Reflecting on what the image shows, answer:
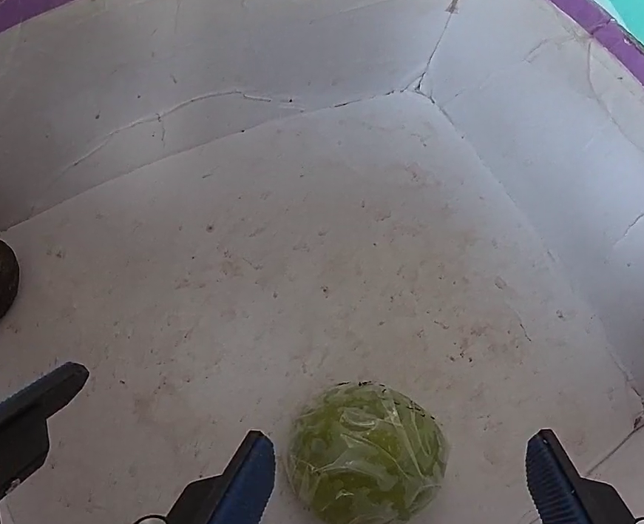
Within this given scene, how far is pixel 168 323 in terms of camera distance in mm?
187

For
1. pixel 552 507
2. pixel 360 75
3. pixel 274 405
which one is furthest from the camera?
pixel 360 75

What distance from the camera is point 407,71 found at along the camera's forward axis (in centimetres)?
25.8

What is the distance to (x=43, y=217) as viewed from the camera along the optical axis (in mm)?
205

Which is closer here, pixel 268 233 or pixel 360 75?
pixel 268 233

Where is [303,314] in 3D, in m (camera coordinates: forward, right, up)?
(0.195, -0.008, -0.022)

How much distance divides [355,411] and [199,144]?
0.533 feet

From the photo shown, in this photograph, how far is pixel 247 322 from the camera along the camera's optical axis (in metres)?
0.191

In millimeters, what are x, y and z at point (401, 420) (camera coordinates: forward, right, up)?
(147, 26, -54)

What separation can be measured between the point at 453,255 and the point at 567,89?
103 mm

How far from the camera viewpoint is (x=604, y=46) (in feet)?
0.534

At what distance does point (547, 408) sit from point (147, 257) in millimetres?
198

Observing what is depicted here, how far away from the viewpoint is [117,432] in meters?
0.162

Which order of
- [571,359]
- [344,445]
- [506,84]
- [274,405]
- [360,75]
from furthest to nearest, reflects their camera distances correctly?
1. [360,75]
2. [506,84]
3. [571,359]
4. [274,405]
5. [344,445]

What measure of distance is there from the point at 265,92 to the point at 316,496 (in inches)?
7.61

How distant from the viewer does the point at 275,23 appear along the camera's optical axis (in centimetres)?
19.6

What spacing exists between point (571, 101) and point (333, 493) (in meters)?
0.201

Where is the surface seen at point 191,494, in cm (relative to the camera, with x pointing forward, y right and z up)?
(8.6, -3.0, -4.8)

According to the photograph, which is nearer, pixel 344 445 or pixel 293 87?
pixel 344 445

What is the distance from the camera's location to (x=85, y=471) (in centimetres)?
15.2

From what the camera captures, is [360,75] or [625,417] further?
[360,75]

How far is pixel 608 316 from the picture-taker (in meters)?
0.200

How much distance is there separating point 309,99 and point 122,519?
0.739ft
